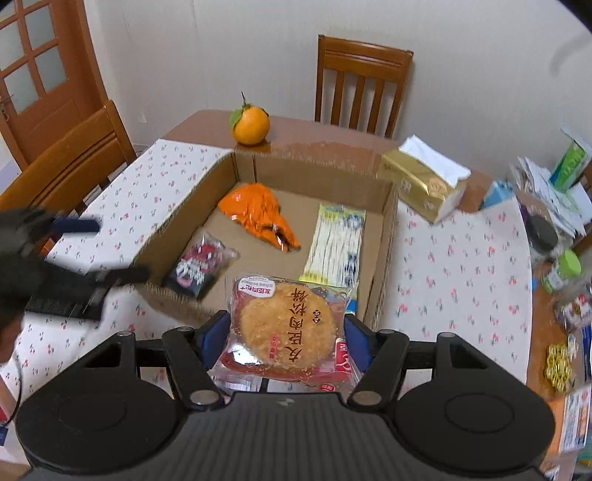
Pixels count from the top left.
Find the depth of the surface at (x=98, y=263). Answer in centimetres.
35.9 centimetres
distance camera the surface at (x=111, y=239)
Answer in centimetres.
38.9 centimetres
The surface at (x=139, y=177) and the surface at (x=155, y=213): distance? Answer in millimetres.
133 millimetres
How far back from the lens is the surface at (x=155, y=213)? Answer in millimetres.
419 millimetres
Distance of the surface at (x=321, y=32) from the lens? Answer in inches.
34.7 inches
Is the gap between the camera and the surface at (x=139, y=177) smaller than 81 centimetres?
Yes
